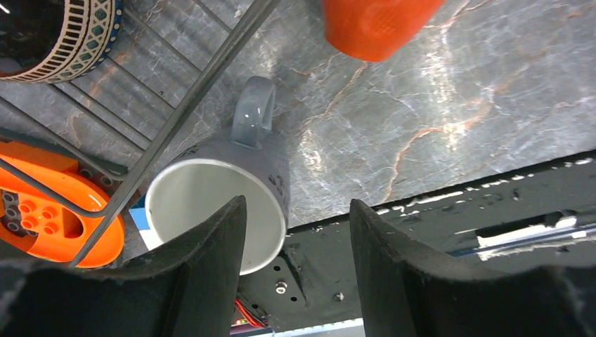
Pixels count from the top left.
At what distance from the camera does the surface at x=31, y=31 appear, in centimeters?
13.5 cm.
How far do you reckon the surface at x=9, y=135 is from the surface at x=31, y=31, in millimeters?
140 mm
